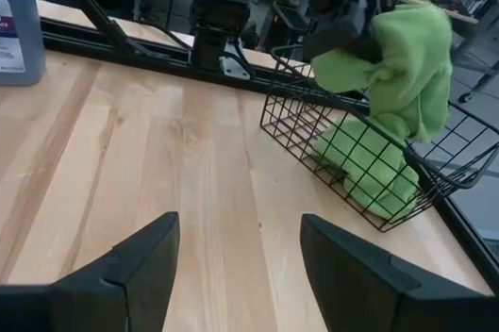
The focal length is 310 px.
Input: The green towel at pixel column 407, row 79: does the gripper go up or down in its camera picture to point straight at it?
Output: Shift up.
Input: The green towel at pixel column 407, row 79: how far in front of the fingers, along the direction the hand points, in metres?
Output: 0.252 metres ahead.
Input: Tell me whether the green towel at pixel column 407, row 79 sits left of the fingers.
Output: no
